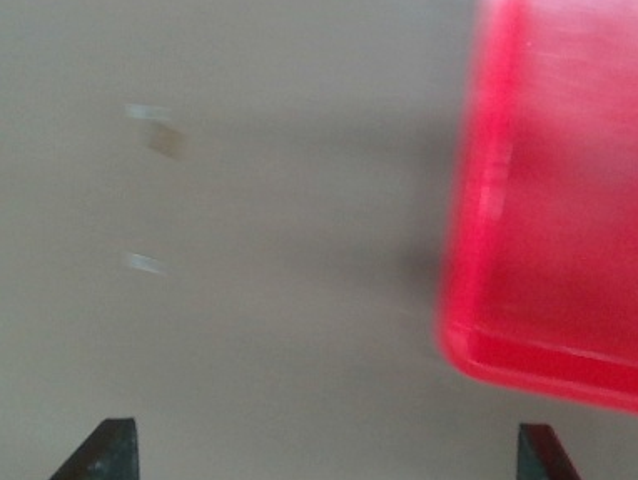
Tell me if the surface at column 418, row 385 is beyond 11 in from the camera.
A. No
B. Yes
B

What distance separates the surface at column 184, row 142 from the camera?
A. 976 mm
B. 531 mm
B

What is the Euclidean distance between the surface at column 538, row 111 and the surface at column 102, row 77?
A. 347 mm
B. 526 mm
A

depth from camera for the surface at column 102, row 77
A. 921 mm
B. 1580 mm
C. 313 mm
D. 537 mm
D

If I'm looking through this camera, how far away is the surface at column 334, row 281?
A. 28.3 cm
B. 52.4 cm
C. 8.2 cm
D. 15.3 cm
B

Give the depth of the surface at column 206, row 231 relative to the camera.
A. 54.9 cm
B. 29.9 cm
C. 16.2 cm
A

